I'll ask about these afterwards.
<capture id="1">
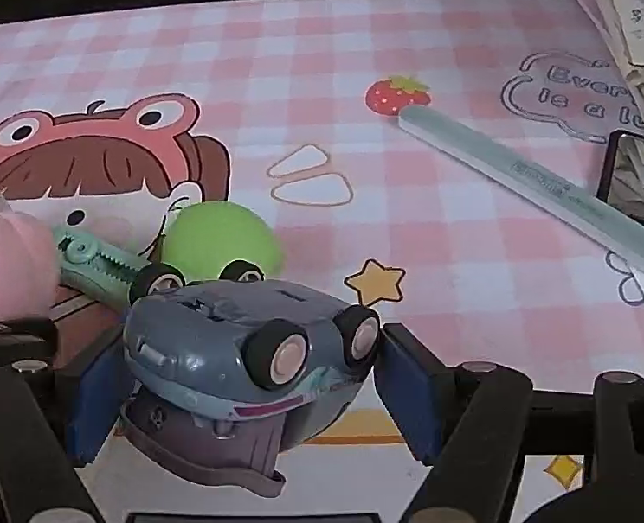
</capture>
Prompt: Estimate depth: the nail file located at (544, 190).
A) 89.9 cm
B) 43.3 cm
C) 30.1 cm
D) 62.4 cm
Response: C) 30.1 cm

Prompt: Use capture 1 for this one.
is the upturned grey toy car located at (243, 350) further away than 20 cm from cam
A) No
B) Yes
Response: A) No

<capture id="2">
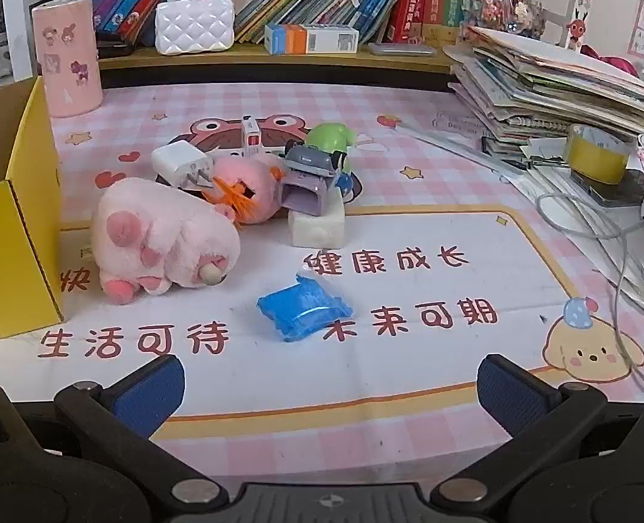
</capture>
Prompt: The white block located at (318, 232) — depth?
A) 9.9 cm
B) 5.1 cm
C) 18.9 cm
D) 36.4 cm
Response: D) 36.4 cm

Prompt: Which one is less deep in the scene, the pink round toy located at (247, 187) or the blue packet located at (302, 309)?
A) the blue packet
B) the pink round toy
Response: A) the blue packet

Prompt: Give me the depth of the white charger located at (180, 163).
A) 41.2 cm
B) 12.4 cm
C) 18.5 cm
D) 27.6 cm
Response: A) 41.2 cm

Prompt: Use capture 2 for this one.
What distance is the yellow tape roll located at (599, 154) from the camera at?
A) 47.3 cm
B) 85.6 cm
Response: A) 47.3 cm

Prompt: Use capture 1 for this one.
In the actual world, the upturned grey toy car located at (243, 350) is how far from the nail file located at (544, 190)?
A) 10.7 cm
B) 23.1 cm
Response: B) 23.1 cm

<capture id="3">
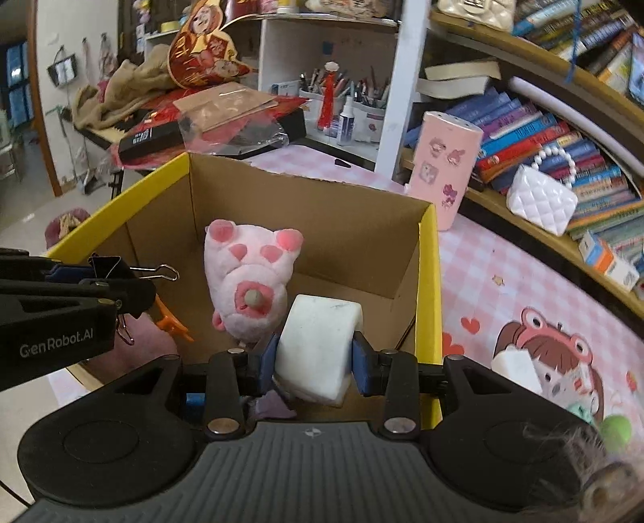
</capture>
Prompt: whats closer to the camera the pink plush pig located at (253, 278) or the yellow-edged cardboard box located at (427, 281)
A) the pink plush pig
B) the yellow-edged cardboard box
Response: B) the yellow-edged cardboard box

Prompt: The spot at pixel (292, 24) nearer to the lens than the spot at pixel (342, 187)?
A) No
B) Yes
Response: A) No

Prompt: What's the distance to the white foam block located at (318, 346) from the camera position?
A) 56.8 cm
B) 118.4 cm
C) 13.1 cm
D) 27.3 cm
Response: C) 13.1 cm

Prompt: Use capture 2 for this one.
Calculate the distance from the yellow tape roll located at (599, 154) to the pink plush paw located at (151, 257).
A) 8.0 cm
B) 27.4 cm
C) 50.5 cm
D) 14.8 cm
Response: C) 50.5 cm

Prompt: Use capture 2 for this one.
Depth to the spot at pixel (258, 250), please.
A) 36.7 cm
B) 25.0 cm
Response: A) 36.7 cm

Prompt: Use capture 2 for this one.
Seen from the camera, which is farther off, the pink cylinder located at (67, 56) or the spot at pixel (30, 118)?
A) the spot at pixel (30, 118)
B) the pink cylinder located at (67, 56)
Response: B) the pink cylinder located at (67, 56)

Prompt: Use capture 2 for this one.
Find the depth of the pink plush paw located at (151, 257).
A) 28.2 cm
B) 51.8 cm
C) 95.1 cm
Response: A) 28.2 cm

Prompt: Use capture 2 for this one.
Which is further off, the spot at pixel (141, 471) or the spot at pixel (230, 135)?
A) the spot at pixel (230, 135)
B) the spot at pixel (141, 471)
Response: A) the spot at pixel (230, 135)

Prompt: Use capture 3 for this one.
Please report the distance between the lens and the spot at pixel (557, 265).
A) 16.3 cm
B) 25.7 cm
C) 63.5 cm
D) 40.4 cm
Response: D) 40.4 cm

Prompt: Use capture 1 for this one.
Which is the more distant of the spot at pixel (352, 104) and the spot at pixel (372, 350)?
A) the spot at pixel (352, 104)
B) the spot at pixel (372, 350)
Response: A) the spot at pixel (352, 104)

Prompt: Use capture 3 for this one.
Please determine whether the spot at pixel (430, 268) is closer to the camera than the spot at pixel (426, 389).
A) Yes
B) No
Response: B) No

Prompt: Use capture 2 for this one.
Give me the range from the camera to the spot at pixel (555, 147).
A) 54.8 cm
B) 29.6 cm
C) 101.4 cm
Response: A) 54.8 cm

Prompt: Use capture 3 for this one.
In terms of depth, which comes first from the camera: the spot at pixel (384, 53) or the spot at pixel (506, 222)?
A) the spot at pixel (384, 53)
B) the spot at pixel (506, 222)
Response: B) the spot at pixel (506, 222)

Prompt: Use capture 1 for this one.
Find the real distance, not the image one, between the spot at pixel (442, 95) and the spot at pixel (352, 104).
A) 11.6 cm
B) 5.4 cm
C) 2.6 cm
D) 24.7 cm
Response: B) 5.4 cm

